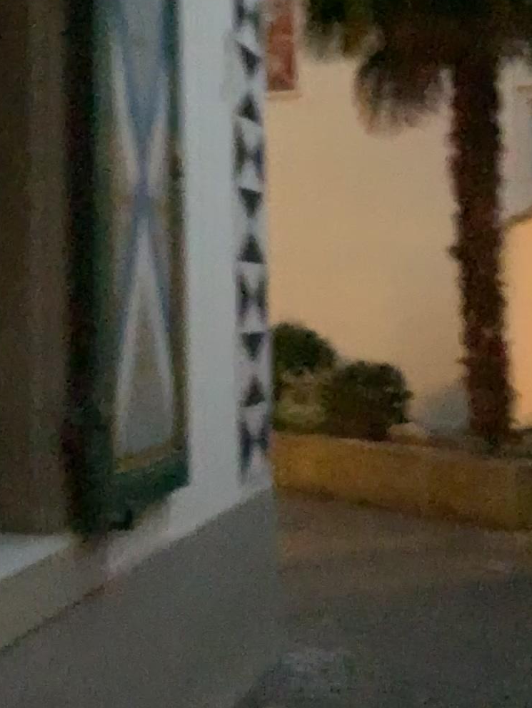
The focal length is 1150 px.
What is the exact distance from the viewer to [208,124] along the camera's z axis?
11.9 ft

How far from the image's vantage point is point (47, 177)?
2565 mm

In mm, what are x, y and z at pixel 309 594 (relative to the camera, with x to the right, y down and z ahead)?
(184, 1029, 5080)

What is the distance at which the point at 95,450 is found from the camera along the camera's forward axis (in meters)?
2.71

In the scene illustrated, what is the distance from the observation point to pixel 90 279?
8.81ft

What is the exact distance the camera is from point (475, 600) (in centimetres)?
504

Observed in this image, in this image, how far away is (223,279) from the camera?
3869mm

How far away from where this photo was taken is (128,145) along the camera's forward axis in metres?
2.85

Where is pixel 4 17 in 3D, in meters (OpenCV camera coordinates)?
(-0.59, -0.76, 2.51)

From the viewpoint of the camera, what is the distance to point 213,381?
373cm

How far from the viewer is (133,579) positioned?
298 centimetres
